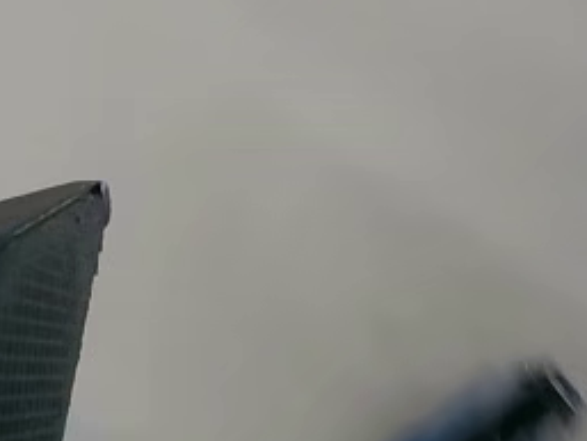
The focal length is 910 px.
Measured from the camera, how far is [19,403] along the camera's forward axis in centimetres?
7.7

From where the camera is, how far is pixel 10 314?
2.96 inches

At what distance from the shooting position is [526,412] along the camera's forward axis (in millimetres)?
144

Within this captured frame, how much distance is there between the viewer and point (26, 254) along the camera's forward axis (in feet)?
0.261

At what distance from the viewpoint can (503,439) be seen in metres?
0.142
